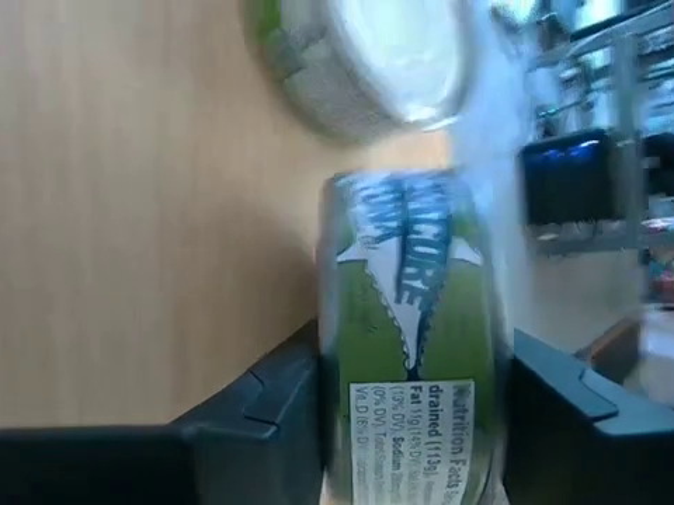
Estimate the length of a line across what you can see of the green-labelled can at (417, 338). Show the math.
Real size ~ 2.9 cm
Opposite edges: (321, 342), (492, 335)
Apparent size = sqrt((492 - 321)**2 + (342 - 335)**2) = 171 px
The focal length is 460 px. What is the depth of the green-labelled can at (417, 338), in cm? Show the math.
Distance = focal length * real size / apparent size = 460 * 2.9 / 171 = 7.8 cm
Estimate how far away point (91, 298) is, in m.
0.106
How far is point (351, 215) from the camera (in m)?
0.085
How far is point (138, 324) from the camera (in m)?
0.113
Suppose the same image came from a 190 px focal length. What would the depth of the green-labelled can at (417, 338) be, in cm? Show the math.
Distance = focal length * real size / apparent size = 190 * 2.9 / 171 = 3.2 cm
